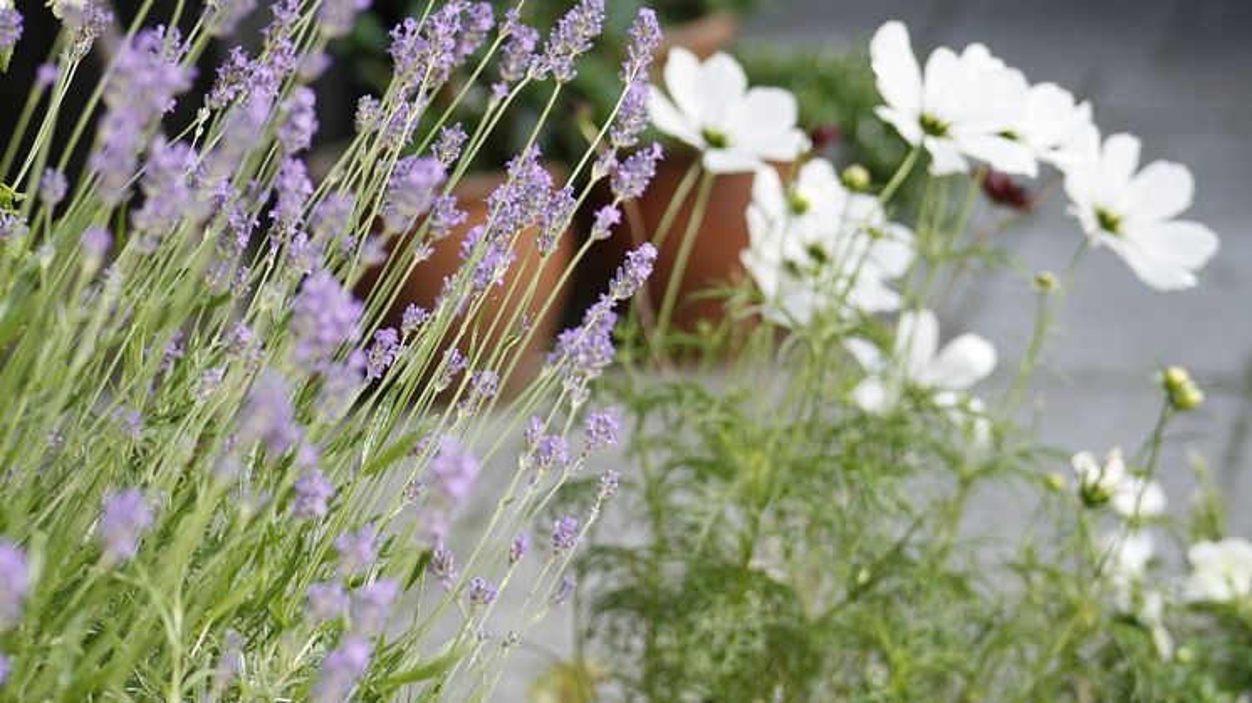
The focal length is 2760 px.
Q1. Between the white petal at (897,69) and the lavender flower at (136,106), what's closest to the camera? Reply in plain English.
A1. In the comparison between the white petal at (897,69) and the lavender flower at (136,106), the closer to the camera is the lavender flower.

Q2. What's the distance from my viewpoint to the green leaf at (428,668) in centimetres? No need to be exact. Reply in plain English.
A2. The green leaf at (428,668) is at a depth of 80 cm.

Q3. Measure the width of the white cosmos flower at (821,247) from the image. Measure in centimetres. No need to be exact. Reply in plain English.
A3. For the white cosmos flower at (821,247), the width is 8 cm.

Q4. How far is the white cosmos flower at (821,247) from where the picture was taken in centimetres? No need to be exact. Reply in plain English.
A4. The white cosmos flower at (821,247) has a depth from the camera of 123 cm.

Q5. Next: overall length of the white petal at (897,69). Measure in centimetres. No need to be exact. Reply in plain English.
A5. The longest measurement of the white petal at (897,69) is around 4 cm.

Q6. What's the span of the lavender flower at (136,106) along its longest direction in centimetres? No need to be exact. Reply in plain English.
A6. The longest measurement of the lavender flower at (136,106) is around 5 cm.

